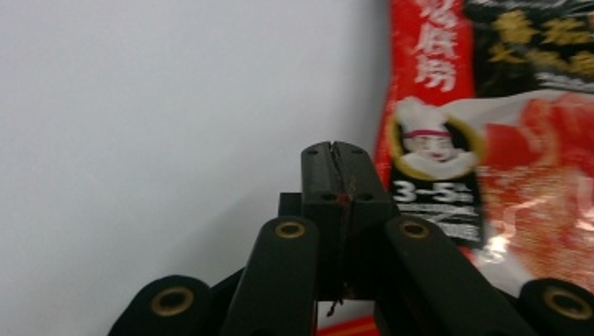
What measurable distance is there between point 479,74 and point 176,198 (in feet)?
0.489

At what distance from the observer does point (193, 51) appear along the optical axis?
19.4cm

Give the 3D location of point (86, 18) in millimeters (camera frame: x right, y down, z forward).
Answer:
(-122, -86, 204)

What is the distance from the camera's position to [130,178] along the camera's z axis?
160 mm

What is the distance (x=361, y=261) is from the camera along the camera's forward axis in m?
0.080

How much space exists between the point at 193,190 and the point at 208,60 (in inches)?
2.99

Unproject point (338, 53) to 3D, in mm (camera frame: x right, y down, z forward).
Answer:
(23, -63, 196)

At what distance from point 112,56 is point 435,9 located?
0.171 meters

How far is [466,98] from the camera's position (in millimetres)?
156

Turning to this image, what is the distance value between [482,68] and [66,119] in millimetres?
203

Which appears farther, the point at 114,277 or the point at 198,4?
the point at 198,4

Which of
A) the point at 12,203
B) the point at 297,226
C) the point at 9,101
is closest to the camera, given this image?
the point at 297,226

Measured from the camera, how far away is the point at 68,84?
0.600 feet

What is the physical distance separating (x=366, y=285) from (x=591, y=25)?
0.201 metres

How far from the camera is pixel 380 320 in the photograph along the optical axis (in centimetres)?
7.8

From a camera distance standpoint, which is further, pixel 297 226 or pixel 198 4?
pixel 198 4

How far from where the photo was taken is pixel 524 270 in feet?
0.357

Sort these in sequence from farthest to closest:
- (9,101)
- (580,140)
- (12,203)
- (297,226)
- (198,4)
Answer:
(198,4) > (9,101) > (12,203) > (580,140) > (297,226)

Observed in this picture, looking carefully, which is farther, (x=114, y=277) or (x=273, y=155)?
(x=273, y=155)

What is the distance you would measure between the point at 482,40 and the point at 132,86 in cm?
18.0

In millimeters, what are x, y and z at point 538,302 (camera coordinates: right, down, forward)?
(39, 22, 58)

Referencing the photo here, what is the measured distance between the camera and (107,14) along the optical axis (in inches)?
8.12

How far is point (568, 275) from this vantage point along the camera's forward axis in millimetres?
109
